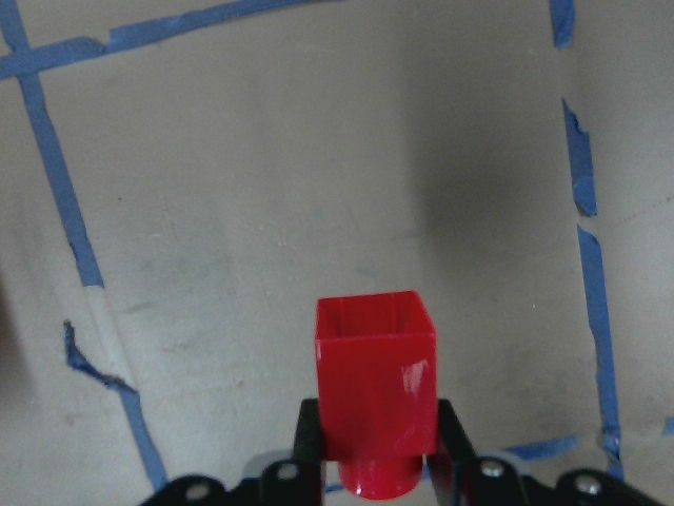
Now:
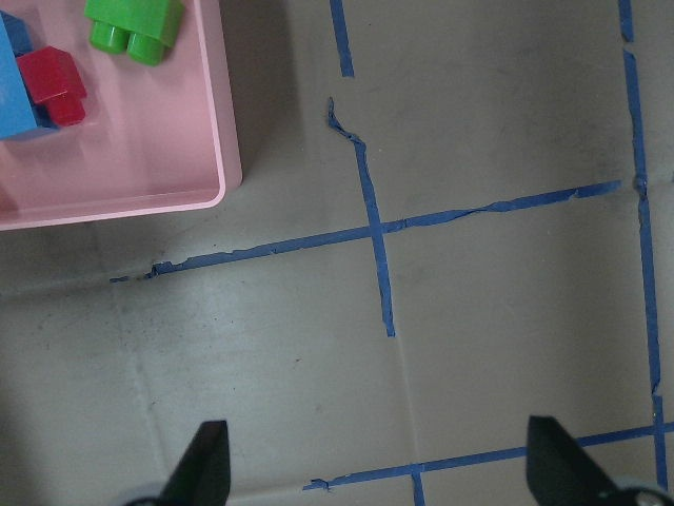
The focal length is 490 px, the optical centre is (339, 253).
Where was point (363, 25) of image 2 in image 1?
[110, 200]
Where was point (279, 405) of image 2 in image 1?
out of view
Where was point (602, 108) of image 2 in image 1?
[543, 325]
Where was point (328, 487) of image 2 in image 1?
out of view
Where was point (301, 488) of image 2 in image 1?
out of view
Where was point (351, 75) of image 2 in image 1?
[98, 283]
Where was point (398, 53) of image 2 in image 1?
[177, 245]
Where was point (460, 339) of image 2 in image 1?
out of view
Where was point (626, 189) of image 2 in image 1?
[585, 448]
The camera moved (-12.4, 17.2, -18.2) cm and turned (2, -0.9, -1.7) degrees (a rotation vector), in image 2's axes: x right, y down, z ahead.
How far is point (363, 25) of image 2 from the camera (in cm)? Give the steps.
Same point in image 1: (110, 200)
Lens distortion: small
Corrected for the turn = (110, 200) rotated by (-2, 0.9, 1.7) degrees = (121, 211)
Disparity in x = 121 - 363 = -242 px
Pixels from centre = 121 - 339 = -218 px
Depth = (focal length · move right - pixels from centre · move ahead) / disparity = (490 · (-12.4) - (-218) · (-18.2)) / (-242) = (-6076 - 3967.6) / (-242) = -10043.6 / (-242) = 41.5 cm
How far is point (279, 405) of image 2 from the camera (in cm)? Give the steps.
Same point in image 1: out of view, so can't triangulate
Depth by eye ≈ 47.3 cm
